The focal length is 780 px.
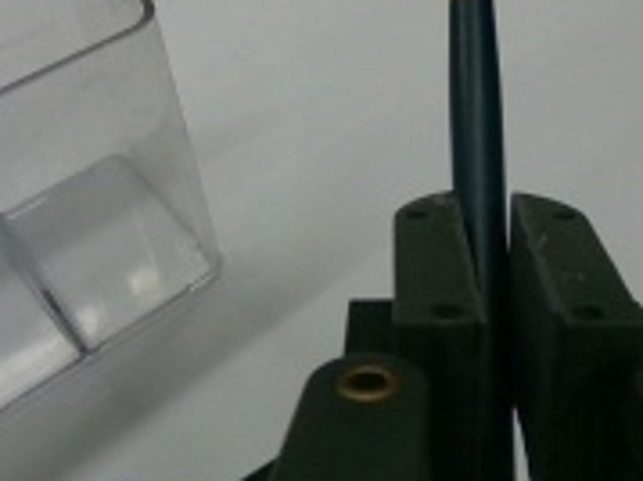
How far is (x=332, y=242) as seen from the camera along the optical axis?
221 mm

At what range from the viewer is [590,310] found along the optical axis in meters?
0.075

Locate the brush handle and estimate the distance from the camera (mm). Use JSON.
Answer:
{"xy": [468, 48], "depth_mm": 95}

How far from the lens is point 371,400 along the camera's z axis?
0.068 metres

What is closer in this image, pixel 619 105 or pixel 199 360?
pixel 199 360

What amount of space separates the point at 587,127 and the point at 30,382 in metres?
0.176

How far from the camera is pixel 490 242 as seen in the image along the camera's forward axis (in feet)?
0.299

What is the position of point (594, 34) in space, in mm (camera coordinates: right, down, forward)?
(100, -75, 271)

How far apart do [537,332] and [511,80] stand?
194mm

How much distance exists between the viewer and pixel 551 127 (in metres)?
0.244

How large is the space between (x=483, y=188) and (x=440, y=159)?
149 mm

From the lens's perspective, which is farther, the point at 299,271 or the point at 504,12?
the point at 504,12

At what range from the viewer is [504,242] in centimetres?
9.3

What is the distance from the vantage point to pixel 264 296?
21.1 centimetres

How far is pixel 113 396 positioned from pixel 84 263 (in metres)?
0.038

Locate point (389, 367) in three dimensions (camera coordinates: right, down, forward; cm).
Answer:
(0.7, 1.2, 7.3)

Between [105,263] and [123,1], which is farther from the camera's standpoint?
[105,263]

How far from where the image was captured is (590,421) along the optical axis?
0.244ft
